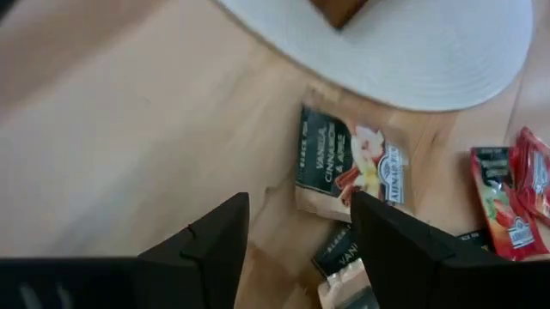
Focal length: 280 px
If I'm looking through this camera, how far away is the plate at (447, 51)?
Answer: 8.3 in
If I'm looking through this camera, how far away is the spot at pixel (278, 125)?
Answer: 5.8 in
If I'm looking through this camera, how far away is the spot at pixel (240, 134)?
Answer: 5.4 in
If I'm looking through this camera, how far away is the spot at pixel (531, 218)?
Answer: 7.8 in
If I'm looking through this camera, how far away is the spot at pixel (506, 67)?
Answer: 9.3 in
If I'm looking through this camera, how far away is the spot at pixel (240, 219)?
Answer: 3.4 in
